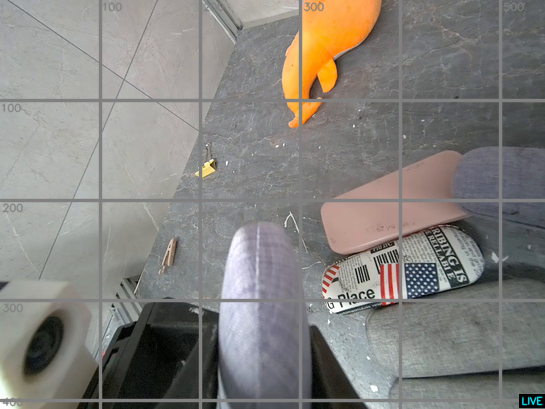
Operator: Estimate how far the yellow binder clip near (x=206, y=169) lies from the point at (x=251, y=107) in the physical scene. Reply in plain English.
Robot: 16.2 cm or so.
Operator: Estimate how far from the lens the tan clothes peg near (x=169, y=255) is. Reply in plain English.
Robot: Depth: 51.7 cm.
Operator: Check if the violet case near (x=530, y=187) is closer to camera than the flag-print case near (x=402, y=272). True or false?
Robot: True.
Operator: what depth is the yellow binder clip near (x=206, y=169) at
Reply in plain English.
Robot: Its depth is about 51.7 cm.
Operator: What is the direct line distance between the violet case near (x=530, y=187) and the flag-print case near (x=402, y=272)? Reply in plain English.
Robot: I'd say 12.0 cm.
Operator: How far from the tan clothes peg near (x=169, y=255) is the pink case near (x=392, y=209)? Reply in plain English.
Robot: Best guess: 46.1 cm.
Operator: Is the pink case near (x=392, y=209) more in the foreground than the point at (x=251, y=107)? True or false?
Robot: True.
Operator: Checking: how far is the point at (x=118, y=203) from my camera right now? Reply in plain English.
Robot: Roughly 55.5 cm.
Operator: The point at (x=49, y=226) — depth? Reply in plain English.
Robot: Somewhere near 46.7 cm.
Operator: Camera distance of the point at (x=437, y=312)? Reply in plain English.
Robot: The camera is 22.4 cm from the point at (x=437, y=312).
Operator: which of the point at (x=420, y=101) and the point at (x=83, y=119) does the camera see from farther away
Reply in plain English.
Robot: It's the point at (x=83, y=119).
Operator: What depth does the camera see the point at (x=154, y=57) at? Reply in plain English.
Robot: 53.2 cm from the camera.
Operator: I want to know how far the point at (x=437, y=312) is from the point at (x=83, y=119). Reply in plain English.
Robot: Close to 65.5 cm.
